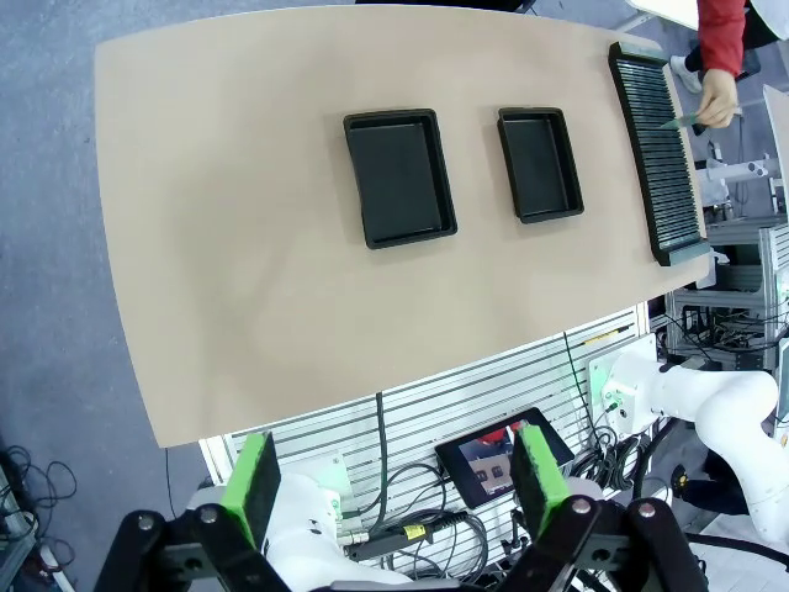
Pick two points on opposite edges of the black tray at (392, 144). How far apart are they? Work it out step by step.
True span ≈ 13.0 cm
Opposite edges: (357, 183), (444, 167)
Apparent span = √((444 - 357)² + (183 - 167)²) = 88 px
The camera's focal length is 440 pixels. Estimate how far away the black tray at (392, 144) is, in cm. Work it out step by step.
Distance from the camera = focal length · true span / apparent span = 440 · 13.0 / 88 = 65.0 cm
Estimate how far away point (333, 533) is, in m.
0.620
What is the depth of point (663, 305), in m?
1.996
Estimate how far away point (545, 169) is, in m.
0.717
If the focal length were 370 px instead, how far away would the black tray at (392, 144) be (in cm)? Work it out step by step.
Distance from the camera = focal length · true span / apparent span = 370 · 13.0 / 88 = 54.7 cm
